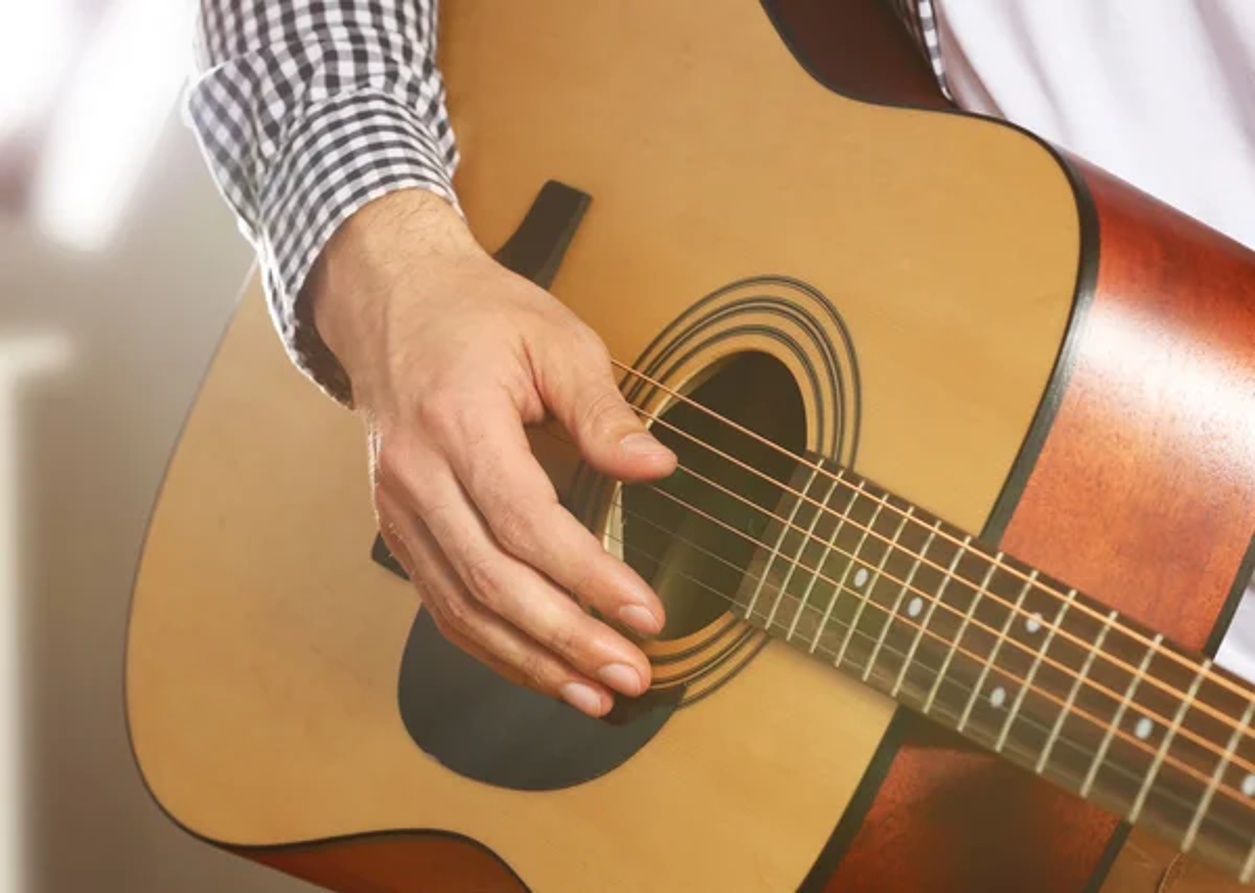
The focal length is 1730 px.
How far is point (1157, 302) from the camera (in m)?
0.51
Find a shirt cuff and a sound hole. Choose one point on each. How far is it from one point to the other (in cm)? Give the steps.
Shirt cuff: pixel (329, 193), depth ≈ 60.7 cm
Sound hole: pixel (714, 454), depth ≈ 57.5 cm
Gap in the image plane ≈ 16.2 cm
Depth gap = 60.7 - 57.5 = 3.2 cm
Straight-line distance = sqrt(gap in the image plane^2 + depth gap^2) = sqrt(16.2^2 + 3.2^2) = 16.5 cm
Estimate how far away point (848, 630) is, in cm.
50.6
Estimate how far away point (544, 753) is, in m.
0.57
